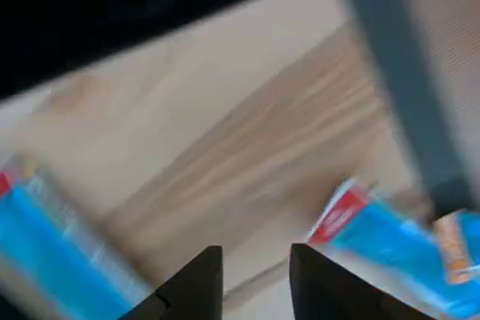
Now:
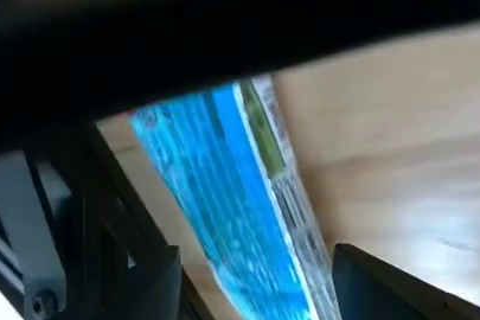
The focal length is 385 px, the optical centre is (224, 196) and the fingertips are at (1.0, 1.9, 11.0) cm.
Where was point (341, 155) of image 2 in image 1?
[107, 208]
